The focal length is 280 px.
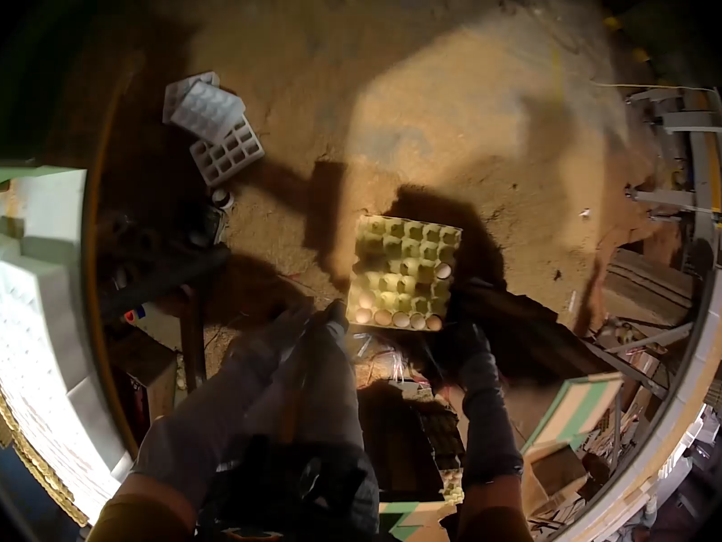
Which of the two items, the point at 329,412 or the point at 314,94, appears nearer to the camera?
the point at 329,412

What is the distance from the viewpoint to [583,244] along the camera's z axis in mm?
1010

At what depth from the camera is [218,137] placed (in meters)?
0.814

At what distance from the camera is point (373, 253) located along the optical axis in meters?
0.724

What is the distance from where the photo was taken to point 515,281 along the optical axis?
104.1cm

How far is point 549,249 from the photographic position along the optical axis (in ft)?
3.390

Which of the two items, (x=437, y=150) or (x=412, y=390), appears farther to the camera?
(x=412, y=390)

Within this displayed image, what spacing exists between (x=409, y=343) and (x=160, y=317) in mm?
1124

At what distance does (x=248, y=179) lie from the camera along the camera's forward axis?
0.954 meters

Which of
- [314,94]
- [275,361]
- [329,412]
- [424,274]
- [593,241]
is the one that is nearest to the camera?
[275,361]

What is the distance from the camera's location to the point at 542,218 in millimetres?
1013

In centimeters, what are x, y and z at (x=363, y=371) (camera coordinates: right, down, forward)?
(0.9, 41.8, 110.3)

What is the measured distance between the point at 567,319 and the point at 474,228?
0.766 m

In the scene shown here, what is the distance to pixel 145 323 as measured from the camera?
1.043 metres

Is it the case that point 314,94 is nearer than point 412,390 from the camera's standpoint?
Yes

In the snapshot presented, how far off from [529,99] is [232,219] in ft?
4.564

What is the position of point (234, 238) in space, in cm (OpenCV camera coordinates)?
(-49.2, -12.5, 99.7)

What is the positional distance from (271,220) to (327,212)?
0.216m

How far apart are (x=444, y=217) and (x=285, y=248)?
61.7 centimetres

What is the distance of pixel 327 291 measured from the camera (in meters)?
1.049

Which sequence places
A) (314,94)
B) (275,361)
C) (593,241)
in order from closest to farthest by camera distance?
(275,361) → (314,94) → (593,241)

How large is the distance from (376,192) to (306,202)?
261mm

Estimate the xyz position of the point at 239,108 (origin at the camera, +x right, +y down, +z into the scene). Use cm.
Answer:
(-43.7, -58.0, 80.0)
